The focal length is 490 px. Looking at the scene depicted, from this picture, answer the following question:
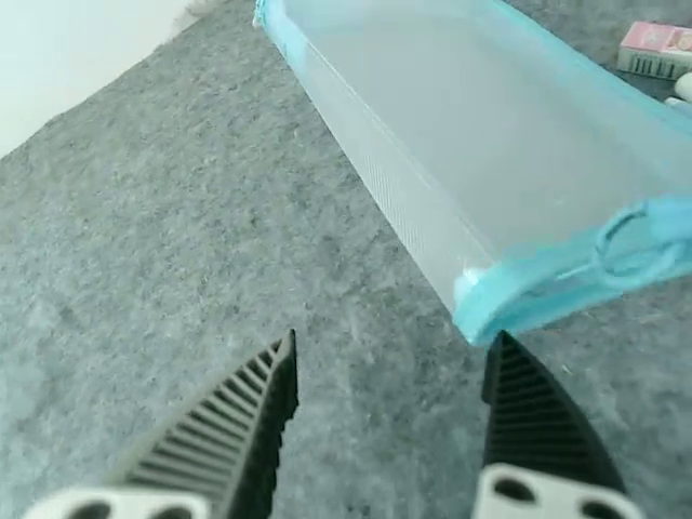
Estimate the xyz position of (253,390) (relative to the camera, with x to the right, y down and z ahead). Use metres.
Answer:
(-0.019, 0.026, 0.103)

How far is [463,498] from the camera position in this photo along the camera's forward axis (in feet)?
0.547

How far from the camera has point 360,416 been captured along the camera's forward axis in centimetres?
18.8

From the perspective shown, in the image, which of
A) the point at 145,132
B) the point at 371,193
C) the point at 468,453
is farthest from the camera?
the point at 145,132

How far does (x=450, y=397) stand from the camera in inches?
7.08

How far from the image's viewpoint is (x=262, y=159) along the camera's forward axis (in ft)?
0.836

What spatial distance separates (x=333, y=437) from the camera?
0.619 ft

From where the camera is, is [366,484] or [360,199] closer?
[366,484]

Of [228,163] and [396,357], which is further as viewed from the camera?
[228,163]

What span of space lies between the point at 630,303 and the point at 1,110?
393mm

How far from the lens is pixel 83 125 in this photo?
32.3cm

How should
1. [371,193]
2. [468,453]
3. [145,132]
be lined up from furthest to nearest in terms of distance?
[145,132] → [371,193] → [468,453]

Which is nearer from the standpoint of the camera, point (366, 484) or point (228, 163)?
point (366, 484)

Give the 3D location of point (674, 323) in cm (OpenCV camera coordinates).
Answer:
(11.1, 2.0, 16.5)

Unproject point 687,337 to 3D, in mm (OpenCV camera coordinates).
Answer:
(113, 24, 162)

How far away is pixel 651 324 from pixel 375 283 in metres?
0.100

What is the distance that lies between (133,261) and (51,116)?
0.165 m

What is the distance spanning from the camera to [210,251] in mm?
243

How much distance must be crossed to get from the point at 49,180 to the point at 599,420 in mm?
328

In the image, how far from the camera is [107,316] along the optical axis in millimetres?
250

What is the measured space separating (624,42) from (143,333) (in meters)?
0.250

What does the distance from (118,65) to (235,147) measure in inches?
5.67

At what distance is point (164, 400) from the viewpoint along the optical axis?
21.9 centimetres
